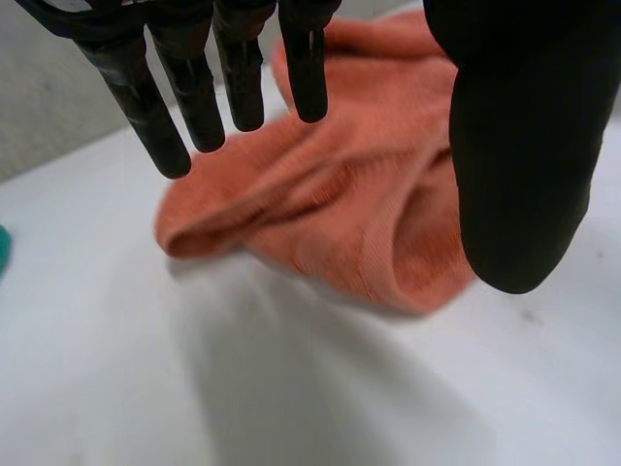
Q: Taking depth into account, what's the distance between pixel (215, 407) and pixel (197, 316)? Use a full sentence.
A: The actual distance between pixel (215, 407) and pixel (197, 316) is close to 81 mm.
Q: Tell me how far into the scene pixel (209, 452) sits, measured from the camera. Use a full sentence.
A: The estimated depth of pixel (209, 452) from the camera is 237 mm.
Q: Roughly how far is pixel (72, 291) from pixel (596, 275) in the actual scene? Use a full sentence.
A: The distance separating pixel (72, 291) and pixel (596, 275) is roughly 448 mm.
